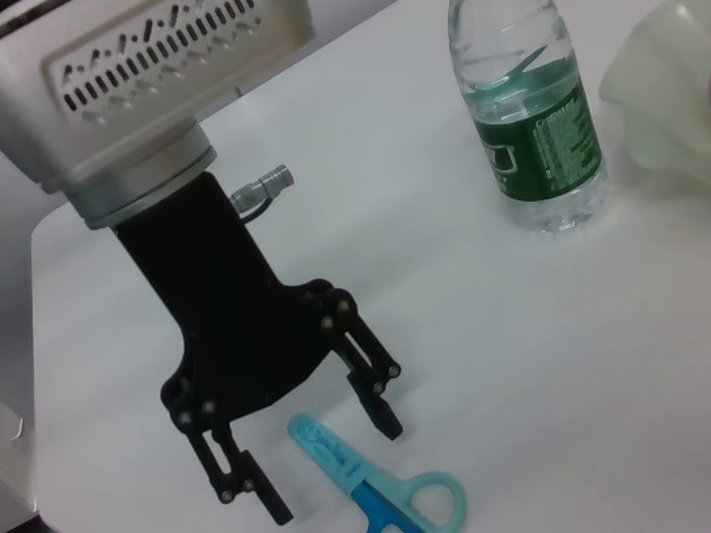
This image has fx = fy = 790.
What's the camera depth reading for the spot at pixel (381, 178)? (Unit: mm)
Close to 579 mm.

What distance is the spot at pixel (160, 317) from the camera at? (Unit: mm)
It's about 568 mm away.

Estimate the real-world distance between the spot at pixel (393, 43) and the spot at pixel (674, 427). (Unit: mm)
Looks like 497 mm.

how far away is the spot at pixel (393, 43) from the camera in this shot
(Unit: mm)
The camera is 740 mm from the spot at pixel (393, 43).

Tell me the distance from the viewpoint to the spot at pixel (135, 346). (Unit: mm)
Roughly 555 mm.

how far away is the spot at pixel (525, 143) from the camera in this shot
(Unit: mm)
415 mm, roughly.

